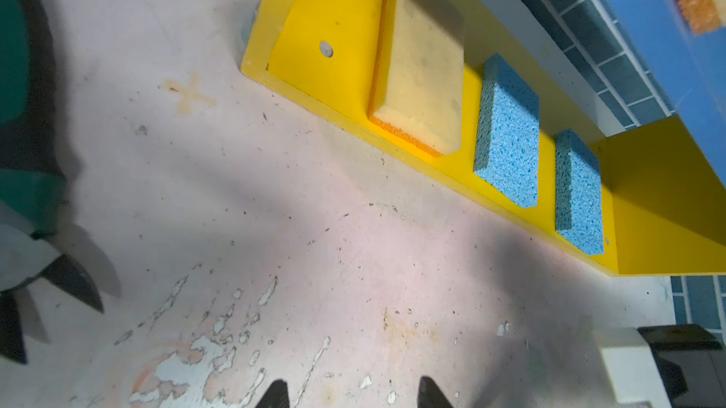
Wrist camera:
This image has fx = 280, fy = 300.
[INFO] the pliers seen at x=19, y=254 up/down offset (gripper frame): 4 cm up
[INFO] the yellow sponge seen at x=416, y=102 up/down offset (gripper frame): 7 cm up
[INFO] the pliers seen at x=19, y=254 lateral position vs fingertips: 11 cm left
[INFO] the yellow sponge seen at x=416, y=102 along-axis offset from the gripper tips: 14 cm
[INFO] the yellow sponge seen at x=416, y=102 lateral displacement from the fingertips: 5 cm right
